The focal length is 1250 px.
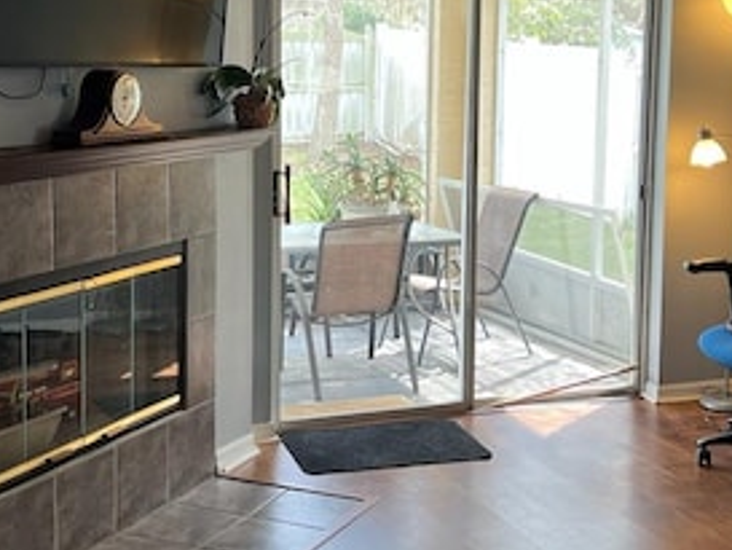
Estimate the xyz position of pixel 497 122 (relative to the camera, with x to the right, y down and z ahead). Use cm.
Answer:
(58, -67, 541)

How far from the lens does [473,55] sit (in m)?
5.28

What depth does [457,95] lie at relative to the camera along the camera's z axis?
17.4 feet

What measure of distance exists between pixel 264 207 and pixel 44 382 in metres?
1.42

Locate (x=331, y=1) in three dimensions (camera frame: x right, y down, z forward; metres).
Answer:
(-0.14, -1.11, 4.99)

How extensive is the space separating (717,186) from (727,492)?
1621mm

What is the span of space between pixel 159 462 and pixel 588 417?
205 centimetres

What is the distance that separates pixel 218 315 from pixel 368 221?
0.84 m

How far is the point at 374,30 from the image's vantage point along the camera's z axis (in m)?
5.10

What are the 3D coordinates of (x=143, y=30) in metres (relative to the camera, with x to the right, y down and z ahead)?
(-0.69, -0.76, 3.88)

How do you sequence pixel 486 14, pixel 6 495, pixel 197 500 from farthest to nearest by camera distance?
pixel 486 14 → pixel 197 500 → pixel 6 495

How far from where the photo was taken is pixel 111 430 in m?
4.13

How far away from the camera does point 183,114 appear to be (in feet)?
14.3

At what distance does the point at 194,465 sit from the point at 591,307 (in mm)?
2134

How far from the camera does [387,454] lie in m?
4.98

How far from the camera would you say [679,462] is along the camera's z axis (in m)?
4.92

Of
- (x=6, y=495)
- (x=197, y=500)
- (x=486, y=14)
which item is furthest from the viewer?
(x=486, y=14)

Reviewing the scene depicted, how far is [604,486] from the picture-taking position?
465cm

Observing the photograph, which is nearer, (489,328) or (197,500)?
(197,500)

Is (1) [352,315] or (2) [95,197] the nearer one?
(2) [95,197]

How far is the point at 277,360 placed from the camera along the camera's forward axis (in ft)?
17.0

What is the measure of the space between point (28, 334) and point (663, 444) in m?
2.69
